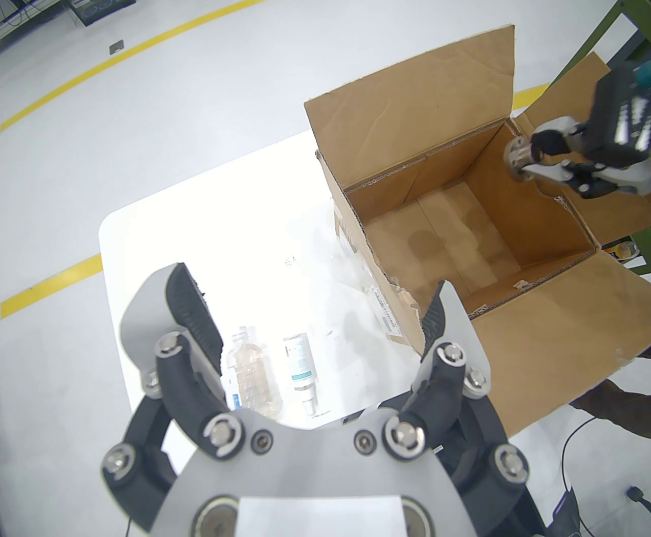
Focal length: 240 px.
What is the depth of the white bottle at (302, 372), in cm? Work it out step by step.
Real span ≈ 14.6 cm
Opposite edges: (294, 335), (312, 416)
Span in pixels = sqrt((312 - 294)^2 + (416 - 335)^2) = 83 px
Depth = focal length * real span / span in pixels = 240 * 14.6 / 83 = 42.2 cm
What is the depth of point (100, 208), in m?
1.166
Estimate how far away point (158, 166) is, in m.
1.189
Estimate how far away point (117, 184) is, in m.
1.182
